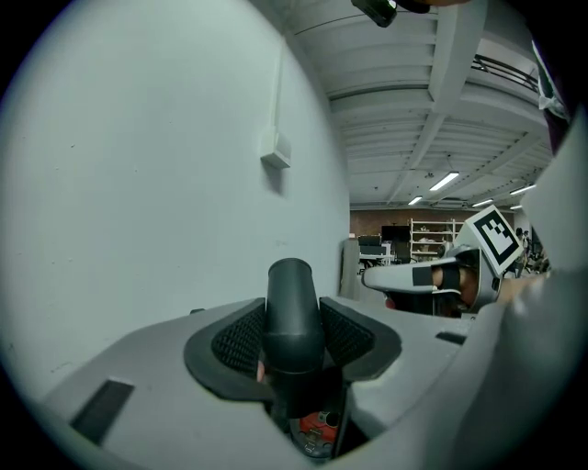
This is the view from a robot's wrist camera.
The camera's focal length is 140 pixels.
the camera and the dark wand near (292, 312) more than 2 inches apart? Yes
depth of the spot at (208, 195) Roughly 8.3 inches
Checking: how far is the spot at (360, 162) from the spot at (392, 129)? Roughly 39.0 inches
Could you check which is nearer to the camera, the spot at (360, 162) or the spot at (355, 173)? The spot at (360, 162)
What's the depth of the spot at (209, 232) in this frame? Roughly 8.5 inches
